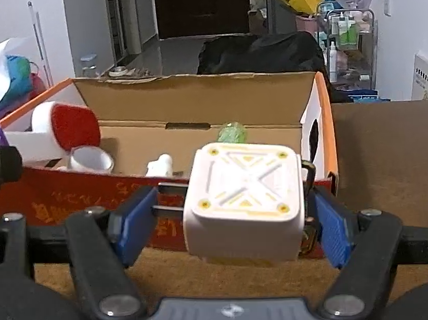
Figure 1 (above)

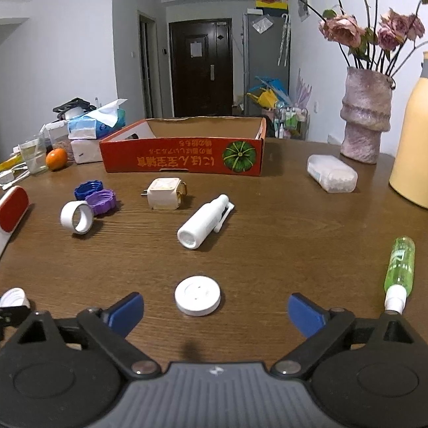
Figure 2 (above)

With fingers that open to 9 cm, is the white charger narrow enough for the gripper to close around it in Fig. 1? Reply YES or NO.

YES

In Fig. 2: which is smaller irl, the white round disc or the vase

The white round disc

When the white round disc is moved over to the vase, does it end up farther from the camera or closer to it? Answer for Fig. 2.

Farther

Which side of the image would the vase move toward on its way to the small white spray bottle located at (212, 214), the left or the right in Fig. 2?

Left

